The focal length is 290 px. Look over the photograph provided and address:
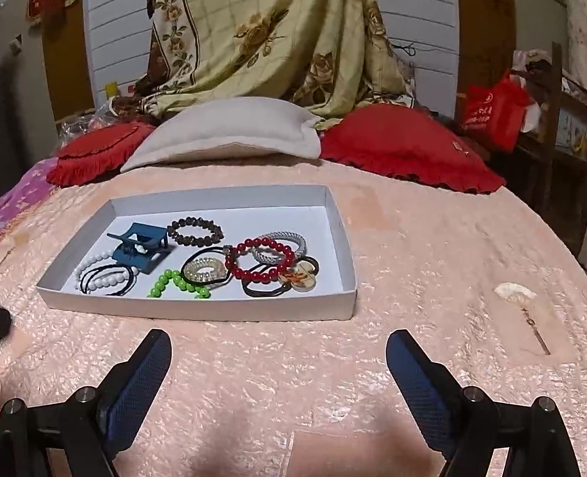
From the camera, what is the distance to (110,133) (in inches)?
23.82

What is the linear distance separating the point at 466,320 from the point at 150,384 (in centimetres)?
26.0

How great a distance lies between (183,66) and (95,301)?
1128 mm

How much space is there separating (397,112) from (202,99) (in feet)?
2.29

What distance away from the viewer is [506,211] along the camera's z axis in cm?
41.5

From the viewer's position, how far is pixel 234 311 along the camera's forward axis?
23.5cm

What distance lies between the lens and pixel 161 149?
54.9 cm

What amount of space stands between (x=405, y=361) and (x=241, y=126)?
0.52 metres

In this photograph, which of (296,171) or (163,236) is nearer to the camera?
(163,236)

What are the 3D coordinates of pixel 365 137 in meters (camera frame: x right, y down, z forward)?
(0.147, -0.206, 0.554)

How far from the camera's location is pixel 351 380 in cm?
19.3

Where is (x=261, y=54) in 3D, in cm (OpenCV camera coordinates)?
(-10.7, -68.5, 91.7)

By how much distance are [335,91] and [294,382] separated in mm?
1065

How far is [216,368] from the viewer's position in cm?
20.0

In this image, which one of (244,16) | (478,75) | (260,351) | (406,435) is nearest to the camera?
(406,435)

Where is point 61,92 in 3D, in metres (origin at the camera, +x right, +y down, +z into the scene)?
(-1.234, -0.826, 1.055)

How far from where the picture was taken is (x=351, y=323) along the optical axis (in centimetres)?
23.8

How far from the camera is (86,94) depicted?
1.09 m

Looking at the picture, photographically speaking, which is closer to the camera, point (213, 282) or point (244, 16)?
point (213, 282)

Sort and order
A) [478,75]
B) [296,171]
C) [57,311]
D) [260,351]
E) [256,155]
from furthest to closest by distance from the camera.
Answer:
[478,75] > [256,155] > [296,171] > [57,311] > [260,351]

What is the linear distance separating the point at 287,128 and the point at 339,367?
17.52 inches

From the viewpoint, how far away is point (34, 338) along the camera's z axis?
20.1 centimetres
